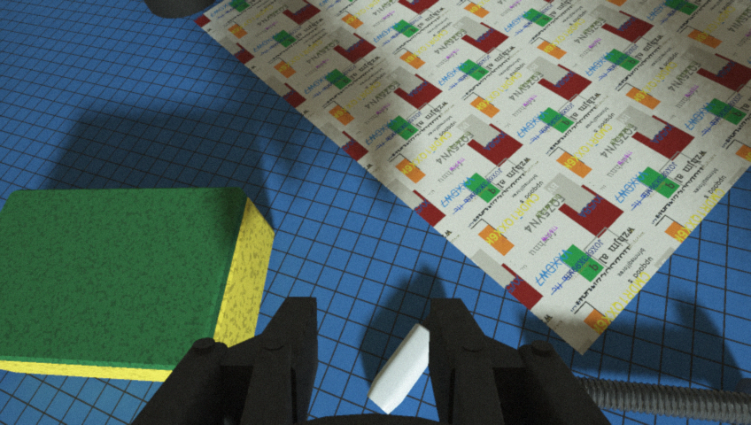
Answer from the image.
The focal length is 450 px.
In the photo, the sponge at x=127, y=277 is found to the left of the gripper.
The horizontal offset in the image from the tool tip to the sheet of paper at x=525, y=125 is 7.4 cm to the right.
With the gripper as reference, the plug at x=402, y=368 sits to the right.
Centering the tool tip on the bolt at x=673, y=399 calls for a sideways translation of 9.5 cm to the right.
